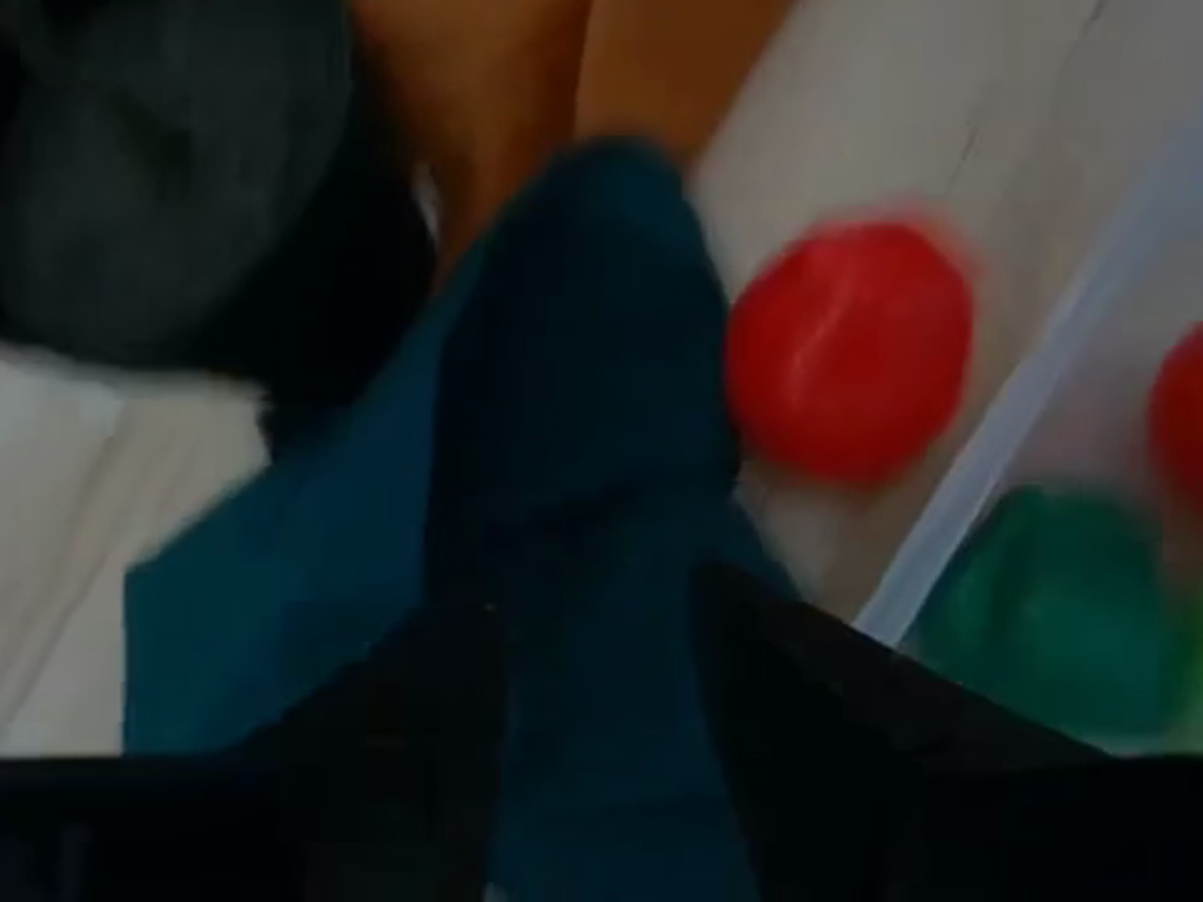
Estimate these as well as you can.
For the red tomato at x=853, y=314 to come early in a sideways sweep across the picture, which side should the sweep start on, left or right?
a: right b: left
a
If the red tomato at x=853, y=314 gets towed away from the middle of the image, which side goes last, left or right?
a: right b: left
b
